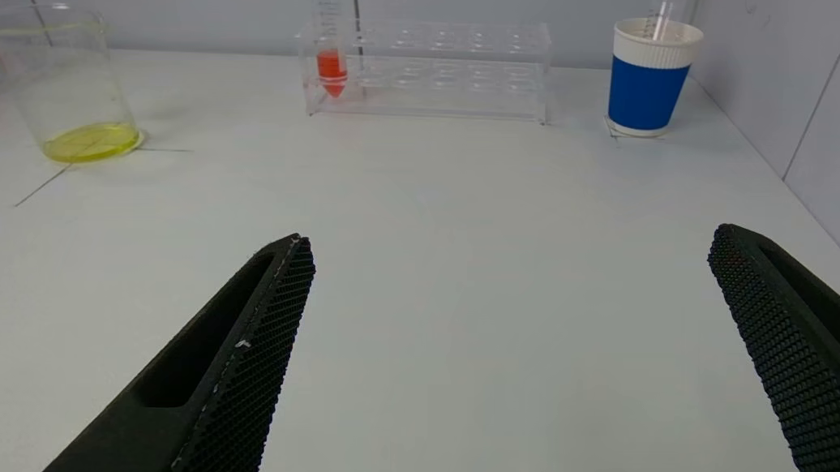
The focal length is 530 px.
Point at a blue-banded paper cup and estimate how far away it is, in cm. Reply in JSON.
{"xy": [652, 61], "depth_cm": 45.2}
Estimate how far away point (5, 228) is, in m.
0.36
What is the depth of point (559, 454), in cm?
23.8
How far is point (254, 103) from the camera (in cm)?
53.9
